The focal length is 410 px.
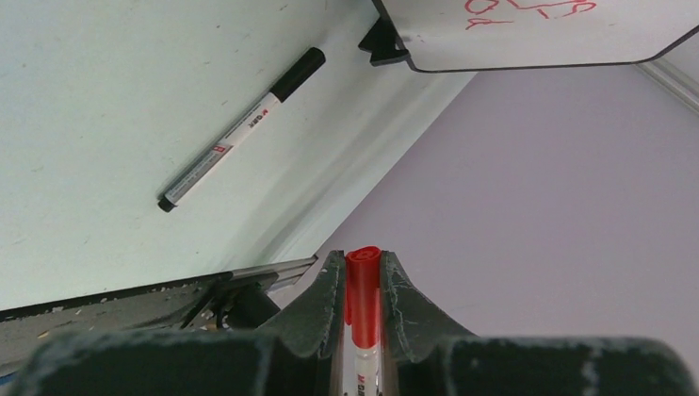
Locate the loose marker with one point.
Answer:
[242, 129]

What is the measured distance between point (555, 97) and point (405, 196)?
13.99 inches

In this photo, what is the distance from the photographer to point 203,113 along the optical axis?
23.2cm

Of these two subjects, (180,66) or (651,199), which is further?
(651,199)

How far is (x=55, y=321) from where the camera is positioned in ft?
0.856

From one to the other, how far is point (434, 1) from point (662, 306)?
78.0 centimetres

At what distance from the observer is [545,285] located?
0.757 meters

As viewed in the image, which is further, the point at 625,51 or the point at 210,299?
the point at 210,299

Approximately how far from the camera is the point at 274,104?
0.868 feet

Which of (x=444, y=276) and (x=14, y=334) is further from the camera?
(x=444, y=276)

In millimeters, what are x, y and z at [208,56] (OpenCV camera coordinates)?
(-68, -69, 202)

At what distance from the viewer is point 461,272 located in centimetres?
78.8

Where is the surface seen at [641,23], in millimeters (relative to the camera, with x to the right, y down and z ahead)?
(192, -115, 258)

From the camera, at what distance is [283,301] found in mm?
862

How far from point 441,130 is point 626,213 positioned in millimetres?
388

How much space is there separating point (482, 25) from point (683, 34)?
5.59 inches

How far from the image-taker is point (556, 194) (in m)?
0.769

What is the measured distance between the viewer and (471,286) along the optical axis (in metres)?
0.783
